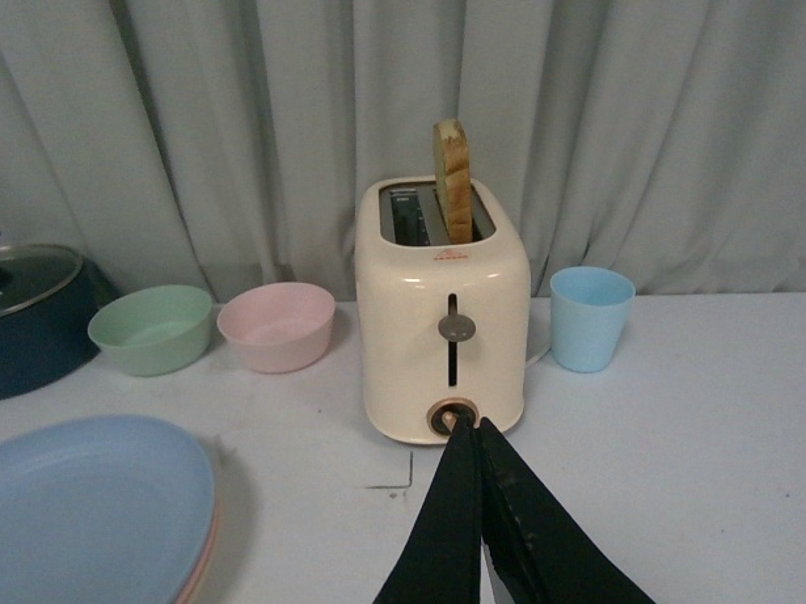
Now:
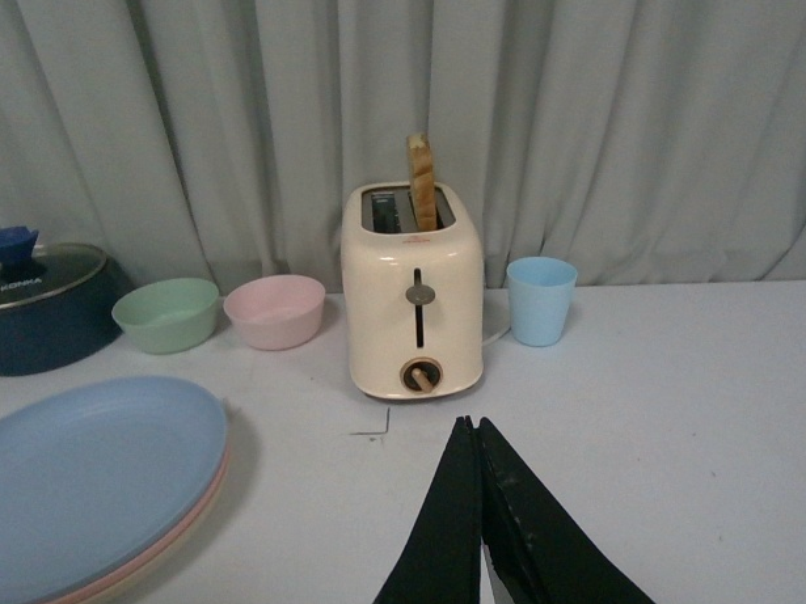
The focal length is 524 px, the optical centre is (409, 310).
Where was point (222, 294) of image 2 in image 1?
[217, 301]
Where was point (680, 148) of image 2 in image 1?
[759, 138]
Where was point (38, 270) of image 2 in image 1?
[3, 278]
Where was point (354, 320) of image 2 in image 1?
[371, 351]
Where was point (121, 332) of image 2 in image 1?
[99, 350]
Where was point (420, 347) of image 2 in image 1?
[452, 386]
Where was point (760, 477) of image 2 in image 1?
out of view
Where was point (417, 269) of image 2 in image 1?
[452, 294]
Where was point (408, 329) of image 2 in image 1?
[438, 365]
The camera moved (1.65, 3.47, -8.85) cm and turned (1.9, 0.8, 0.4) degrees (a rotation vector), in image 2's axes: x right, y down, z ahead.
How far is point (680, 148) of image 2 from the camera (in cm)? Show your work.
Same point in image 1: (759, 138)
Lens distortion: small
Without the rotation = (759, 138) rotated by (-1.9, -0.8, -0.4) degrees = (744, 156)
Parallax in x = 744 - 680 = 64 px
Pixels from centre = 744 - 409 = 335 px
Depth = (focal length × move right - pixels from centre × move ahead) / parallax = (524 × 1.65 - 335 × (-8.85)) / 64 = (864.6 - (-2964.75)) / 64 = 3829.35 / 64 = 59.8 cm
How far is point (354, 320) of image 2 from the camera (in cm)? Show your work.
Same point in image 1: (371, 351)
Lens distortion: small
Without the rotation = (371, 351) rotated by (-1.9, -0.8, -0.4) degrees = (364, 369)
Parallax in y = 369 - 320 = 49 px
Pixels from centre = 369 - 310 = 59 px
Depth = (focal length × move down - pixels from centre × move ahead) / parallax = (524 × 3.47 - 59 × (-8.85)) / 49 = (1818.28 - (-522.15)) / 49 = 2340.43 / 49 = 47.8 cm
